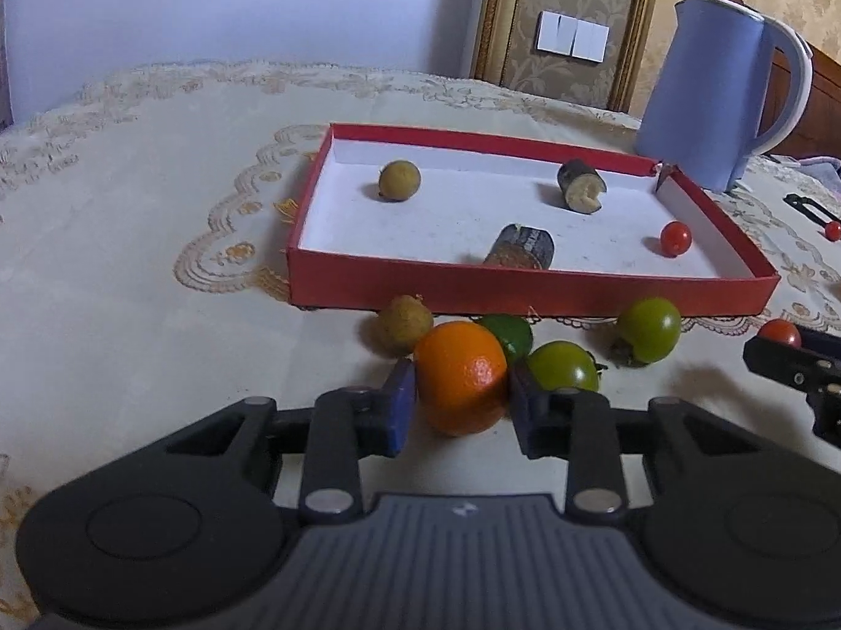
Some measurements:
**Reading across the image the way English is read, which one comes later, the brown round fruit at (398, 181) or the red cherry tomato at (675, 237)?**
The red cherry tomato

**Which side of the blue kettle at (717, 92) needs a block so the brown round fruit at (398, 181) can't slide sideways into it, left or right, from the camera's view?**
Left

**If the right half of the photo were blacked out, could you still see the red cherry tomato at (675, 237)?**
No

